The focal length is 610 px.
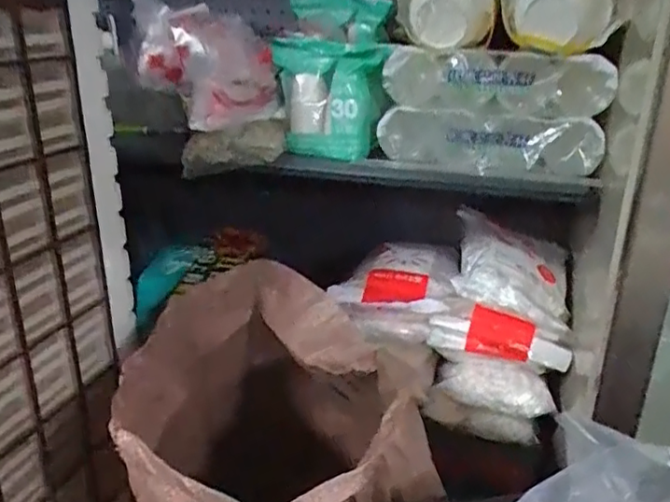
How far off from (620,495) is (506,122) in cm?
49.6

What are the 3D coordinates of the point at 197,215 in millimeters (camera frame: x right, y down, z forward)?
(-219, -57, 974)

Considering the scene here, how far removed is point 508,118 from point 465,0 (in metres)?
0.153

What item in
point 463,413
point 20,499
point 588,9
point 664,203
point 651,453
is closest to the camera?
point 651,453

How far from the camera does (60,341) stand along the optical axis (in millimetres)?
667

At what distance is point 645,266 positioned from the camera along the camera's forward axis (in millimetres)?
587

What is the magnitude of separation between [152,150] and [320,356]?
53.7cm

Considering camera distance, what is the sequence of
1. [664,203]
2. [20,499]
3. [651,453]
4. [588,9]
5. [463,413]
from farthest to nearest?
1. [463,413]
2. [588,9]
3. [20,499]
4. [664,203]
5. [651,453]

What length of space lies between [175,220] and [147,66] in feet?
0.784

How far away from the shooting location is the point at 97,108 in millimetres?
696

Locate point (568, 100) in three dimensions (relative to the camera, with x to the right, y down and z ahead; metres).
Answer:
(0.289, -0.187, 0.759)

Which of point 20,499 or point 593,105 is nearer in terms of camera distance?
point 20,499

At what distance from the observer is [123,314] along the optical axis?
771 mm

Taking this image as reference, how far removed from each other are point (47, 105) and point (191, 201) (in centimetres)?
29.0

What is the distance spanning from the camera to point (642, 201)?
569mm

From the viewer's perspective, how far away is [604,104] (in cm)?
76.2

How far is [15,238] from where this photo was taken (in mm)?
586

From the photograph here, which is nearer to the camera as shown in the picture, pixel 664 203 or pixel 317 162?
pixel 664 203

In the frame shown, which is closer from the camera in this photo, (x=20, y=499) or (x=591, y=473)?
(x=591, y=473)

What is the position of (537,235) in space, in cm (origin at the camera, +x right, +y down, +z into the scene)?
(33.7, -2.6, 102.1)

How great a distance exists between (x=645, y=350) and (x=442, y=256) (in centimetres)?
44.0

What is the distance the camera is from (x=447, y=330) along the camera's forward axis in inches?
35.27

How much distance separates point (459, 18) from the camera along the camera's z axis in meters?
0.764
